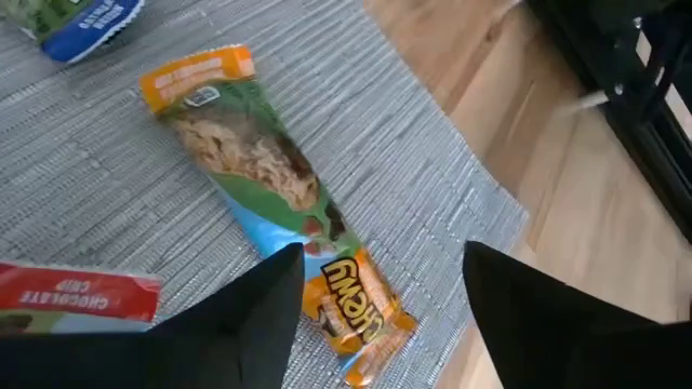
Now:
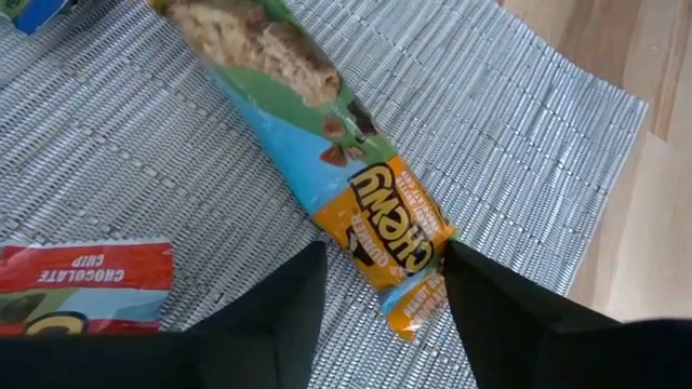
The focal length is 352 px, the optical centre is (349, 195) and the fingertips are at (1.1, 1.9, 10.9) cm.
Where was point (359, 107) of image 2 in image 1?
[334, 208]
